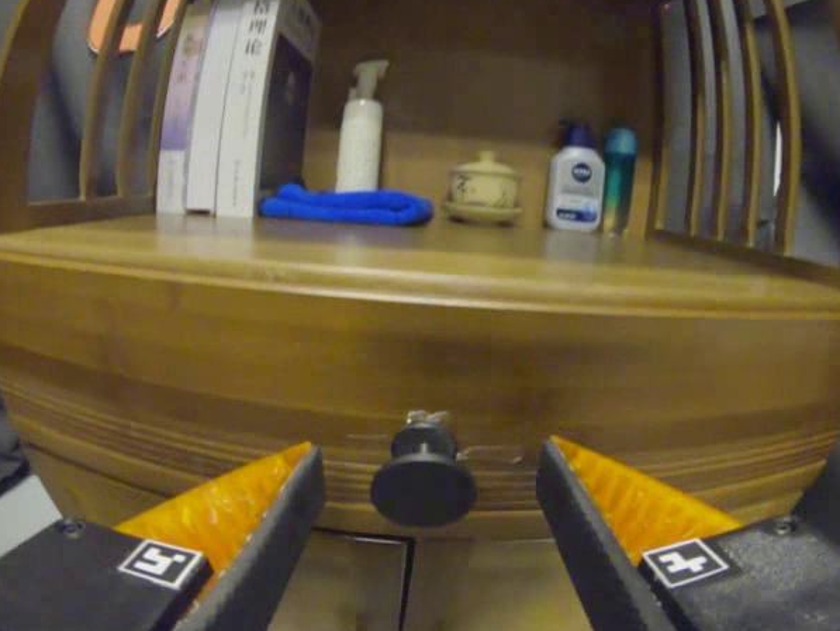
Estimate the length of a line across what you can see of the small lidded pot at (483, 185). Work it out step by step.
Physical size ≈ 7.6 cm
Edge pixels: (447, 183), (520, 191)
Size in pixels = sqrt((520 - 447)^2 + (191 - 183)^2) = 73 px
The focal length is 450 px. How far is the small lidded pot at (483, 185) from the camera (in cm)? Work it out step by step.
Distance = focal length * physical size / size in pixels = 450 * 7.6 / 73 = 46.8 cm
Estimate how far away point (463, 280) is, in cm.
18.7
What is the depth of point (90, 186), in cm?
27.3
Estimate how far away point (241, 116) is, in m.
0.352
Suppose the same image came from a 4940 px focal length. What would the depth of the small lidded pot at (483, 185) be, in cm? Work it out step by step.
Distance = focal length * physical size / size in pixels = 4940 * 7.6 / 73 = 514.3 cm
